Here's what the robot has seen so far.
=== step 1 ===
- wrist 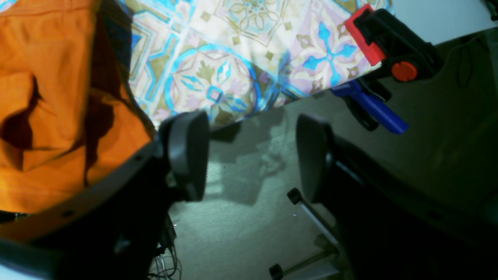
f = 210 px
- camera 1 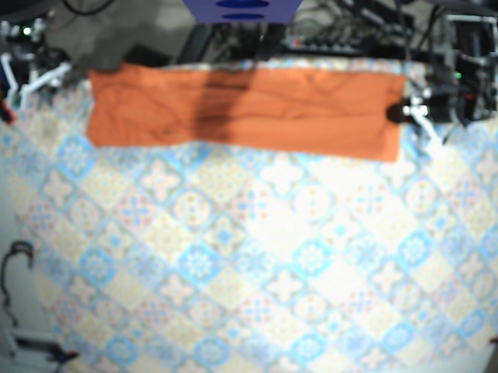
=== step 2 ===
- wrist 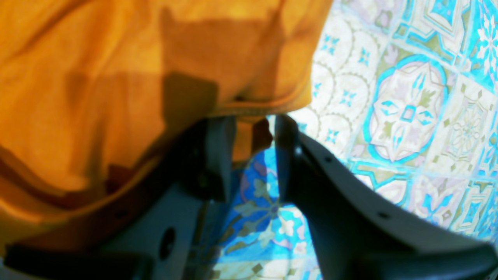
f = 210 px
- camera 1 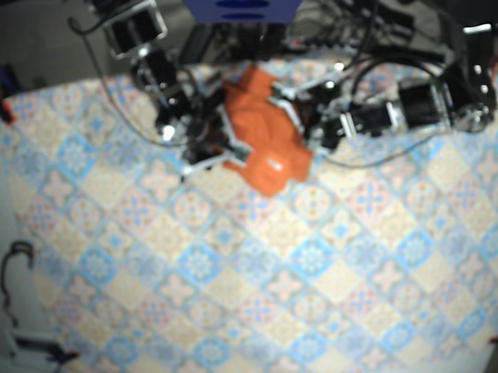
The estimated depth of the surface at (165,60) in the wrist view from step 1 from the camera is 7.3 inches.
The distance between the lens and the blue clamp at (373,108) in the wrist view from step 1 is 11.3 inches.
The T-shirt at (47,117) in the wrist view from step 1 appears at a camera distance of 5.6 inches.
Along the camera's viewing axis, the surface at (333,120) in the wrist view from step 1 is 43.4 inches out.
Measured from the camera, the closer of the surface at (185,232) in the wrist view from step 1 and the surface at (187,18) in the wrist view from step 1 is the surface at (187,18) in the wrist view from step 1.
